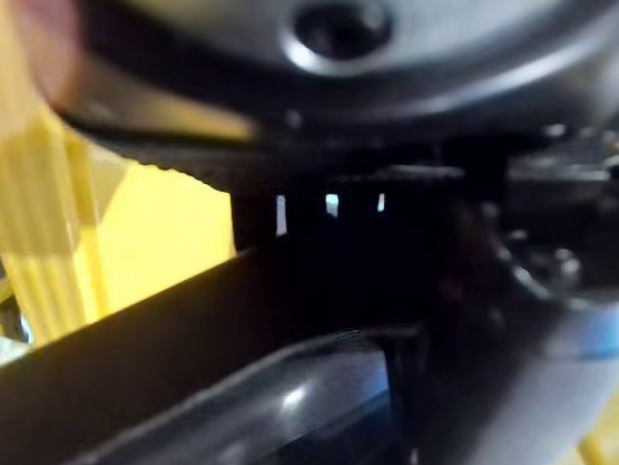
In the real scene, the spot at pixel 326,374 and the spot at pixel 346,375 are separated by 0.4 cm, point to point.
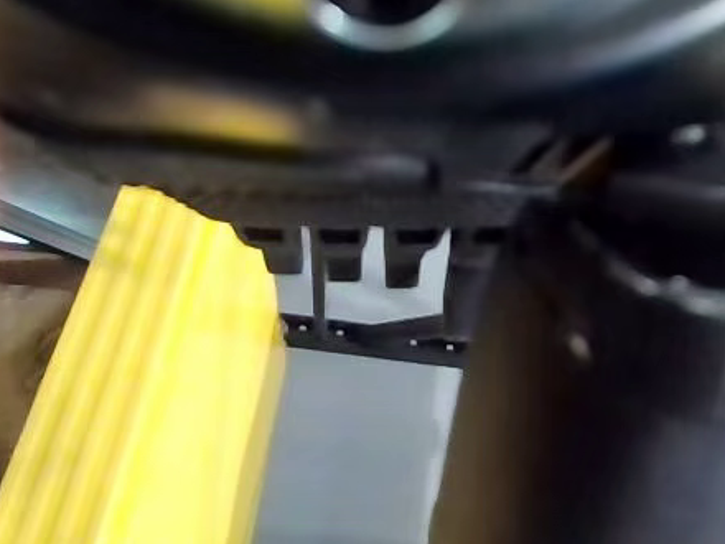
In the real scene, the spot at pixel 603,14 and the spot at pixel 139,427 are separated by 22.4 cm, point to point.
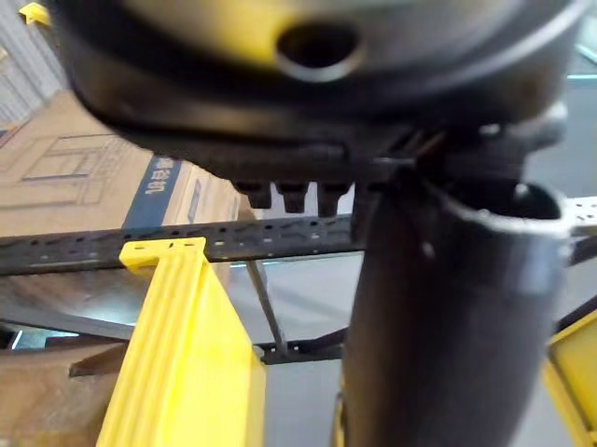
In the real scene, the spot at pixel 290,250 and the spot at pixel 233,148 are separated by 27.2 cm, point to point.
